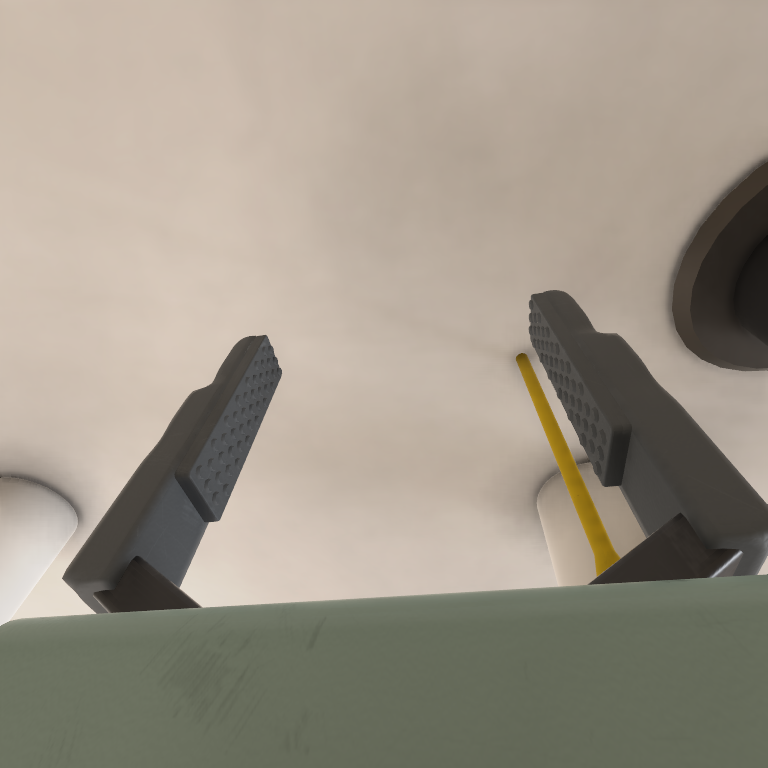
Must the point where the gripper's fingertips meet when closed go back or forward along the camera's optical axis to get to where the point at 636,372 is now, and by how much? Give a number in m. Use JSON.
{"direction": "back", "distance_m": 0.049}

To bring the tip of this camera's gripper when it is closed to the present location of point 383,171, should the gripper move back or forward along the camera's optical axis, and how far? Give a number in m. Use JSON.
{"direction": "forward", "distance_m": 0.034}

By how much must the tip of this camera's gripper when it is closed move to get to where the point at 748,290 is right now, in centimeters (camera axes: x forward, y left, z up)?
(3.9, -14.4, 2.3)

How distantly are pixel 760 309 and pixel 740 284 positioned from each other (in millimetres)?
14

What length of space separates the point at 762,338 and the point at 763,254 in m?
0.036

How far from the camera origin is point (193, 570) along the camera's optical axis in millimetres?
344

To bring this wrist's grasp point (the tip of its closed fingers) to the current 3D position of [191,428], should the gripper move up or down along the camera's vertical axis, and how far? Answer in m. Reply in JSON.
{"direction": "down", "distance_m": 0.025}

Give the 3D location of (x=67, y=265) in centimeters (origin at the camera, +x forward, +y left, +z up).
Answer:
(19.6, 14.7, 5.5)

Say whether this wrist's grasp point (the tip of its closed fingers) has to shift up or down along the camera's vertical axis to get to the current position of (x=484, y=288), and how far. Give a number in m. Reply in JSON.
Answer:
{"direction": "up", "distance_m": 0.029}

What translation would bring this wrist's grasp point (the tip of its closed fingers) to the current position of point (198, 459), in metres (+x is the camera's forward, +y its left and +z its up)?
(-0.044, 0.044, -0.031)

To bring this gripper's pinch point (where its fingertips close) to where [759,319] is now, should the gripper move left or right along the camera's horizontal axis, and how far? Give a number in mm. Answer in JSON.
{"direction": "right", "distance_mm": 148}

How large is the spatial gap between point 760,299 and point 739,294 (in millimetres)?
11

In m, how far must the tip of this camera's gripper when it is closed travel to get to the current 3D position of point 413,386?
0.097

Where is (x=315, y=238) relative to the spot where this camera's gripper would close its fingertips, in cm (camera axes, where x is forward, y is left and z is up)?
(5.1, 3.4, 4.8)

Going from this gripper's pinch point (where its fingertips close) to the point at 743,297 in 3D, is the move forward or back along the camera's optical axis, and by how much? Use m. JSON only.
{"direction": "forward", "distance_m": 0.042}

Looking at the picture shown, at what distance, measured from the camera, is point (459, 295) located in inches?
7.78

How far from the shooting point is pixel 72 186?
176 millimetres

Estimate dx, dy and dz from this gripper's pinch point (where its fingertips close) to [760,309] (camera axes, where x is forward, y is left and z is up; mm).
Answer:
(36, -146, 15)

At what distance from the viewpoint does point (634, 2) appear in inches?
5.39

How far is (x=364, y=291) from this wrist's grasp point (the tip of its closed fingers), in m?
0.071
